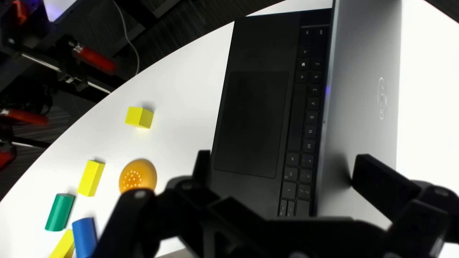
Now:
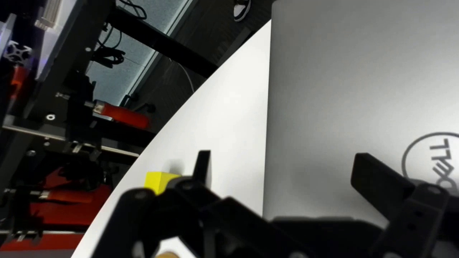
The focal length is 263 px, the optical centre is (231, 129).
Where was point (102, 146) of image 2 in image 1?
[87, 81]
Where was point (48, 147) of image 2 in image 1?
[37, 74]
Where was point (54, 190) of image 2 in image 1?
[13, 109]
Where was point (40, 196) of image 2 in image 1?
[1, 112]
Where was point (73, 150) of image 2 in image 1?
[66, 81]
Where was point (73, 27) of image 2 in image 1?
out of view
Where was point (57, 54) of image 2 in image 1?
[76, 9]
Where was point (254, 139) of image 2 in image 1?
[208, 97]
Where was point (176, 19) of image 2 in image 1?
out of view
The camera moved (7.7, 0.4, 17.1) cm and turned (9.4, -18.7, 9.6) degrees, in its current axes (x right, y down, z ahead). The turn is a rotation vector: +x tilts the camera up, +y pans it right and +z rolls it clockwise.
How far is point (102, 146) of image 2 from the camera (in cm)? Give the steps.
Same point in image 1: (87, 81)
Lens distortion: small
With the camera's turn undone = (87, 81) rotated by (-9.4, 18.7, -9.6) degrees = (184, 143)
Disparity in x = 184 - 102 = 82 px
Pixels from centre = 184 - 231 = -47 px
Depth = (focal length * move right - pixels from centre * move ahead) / disparity = (263 * 7.7 - (-47) * 17.1) / 82 = (2025.1 - (-803.7)) / 82 = 2828.8 / 82 = 34.5 cm
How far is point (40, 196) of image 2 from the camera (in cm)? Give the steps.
Same point in image 1: (1, 112)
Lens distortion: small
With the camera's turn undone = (1, 112) rotated by (-9.4, 18.7, -9.6) degrees = (124, 180)
Disparity in x = 124 - 40 = 84 px
Pixels from centre = 124 - 231 = -107 px
Depth = (focal length * move right - pixels from centre * move ahead) / disparity = (263 * 7.7 - (-107) * 17.1) / 84 = (2025.1 - (-1829.7)) / 84 = 3854.8 / 84 = 45.9 cm
